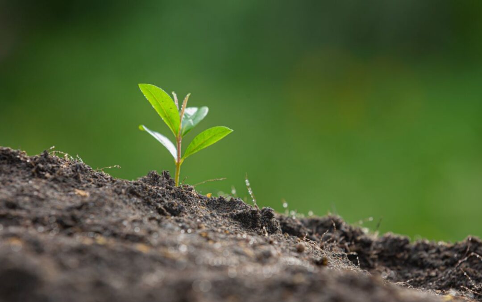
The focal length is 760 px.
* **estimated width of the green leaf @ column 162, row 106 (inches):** 0.6
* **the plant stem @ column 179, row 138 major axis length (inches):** 2.7
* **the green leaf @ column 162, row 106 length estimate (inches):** 1.6
